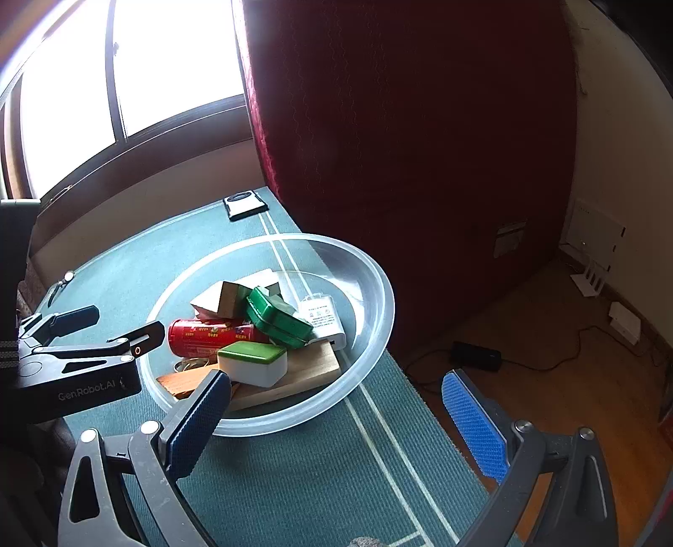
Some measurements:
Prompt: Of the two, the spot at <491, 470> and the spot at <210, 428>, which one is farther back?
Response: The spot at <210, 428>.

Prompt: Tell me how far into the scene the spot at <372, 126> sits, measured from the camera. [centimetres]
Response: 49.4 centimetres.

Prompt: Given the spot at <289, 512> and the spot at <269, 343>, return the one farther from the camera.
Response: The spot at <269, 343>.

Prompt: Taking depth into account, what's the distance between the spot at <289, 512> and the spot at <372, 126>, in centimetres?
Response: 65.0 centimetres.

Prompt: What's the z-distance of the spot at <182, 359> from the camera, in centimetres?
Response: 19.7 centimetres.

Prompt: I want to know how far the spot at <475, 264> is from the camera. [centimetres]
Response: 88.9 centimetres.

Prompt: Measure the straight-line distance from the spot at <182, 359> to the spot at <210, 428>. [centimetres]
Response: 14.4 centimetres.

